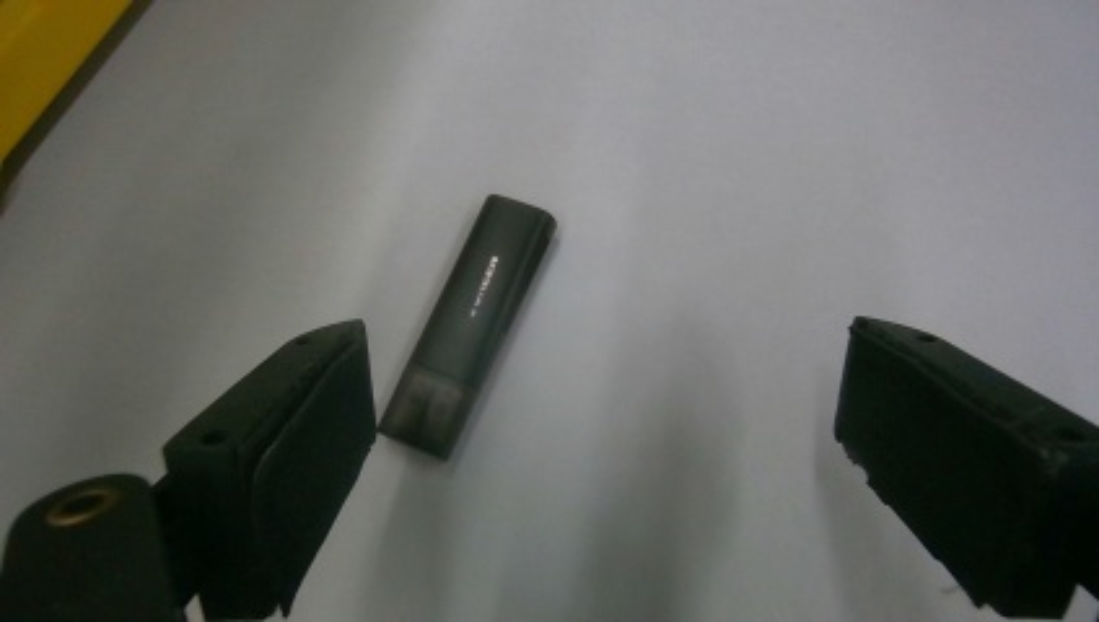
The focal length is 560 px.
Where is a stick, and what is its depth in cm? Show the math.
Position in the image: (473, 320)
Edge pixels: (411, 448), (525, 203)
Size in the image = sqrt((525 - 411)^2 + (448 - 203)^2) = 270 px
Physical size ≈ 6.2 cm
Depth = focal length * physical size / size in the image = 560 * 6.2 / 270 = 12.9 cm
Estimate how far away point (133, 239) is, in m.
0.140
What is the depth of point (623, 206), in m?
0.148
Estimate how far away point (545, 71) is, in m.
0.166
